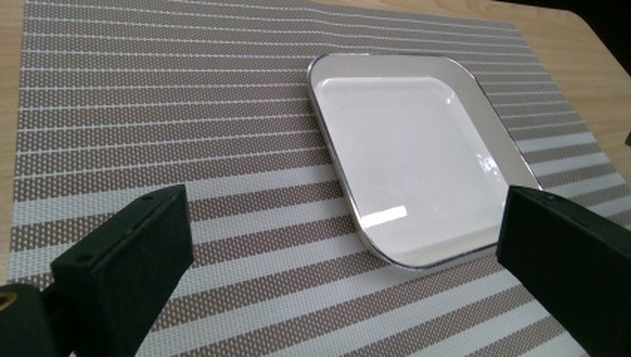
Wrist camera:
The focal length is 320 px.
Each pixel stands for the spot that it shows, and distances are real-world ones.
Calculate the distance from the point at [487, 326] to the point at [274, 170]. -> About 15.5 cm.
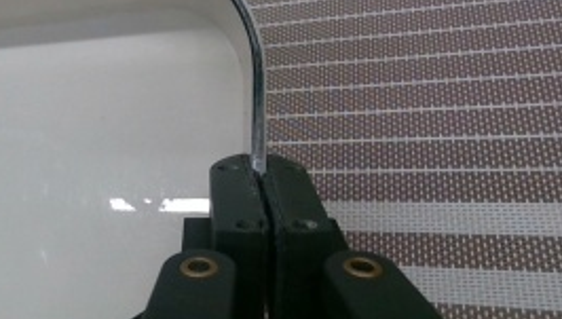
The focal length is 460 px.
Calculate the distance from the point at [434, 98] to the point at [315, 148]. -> About 4.8 cm.
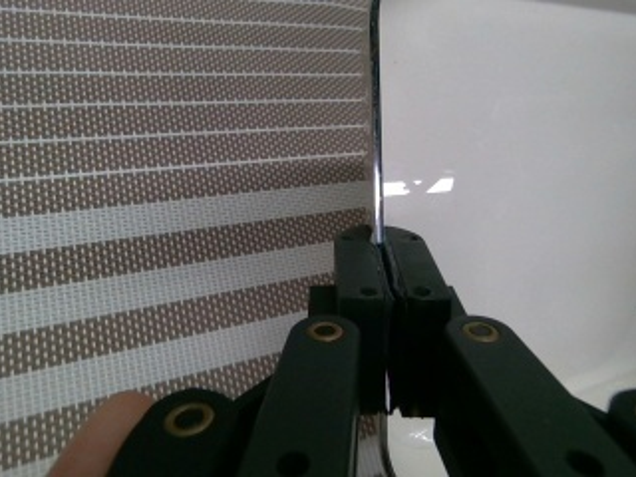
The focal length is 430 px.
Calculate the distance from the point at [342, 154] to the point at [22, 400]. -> About 13.1 cm.
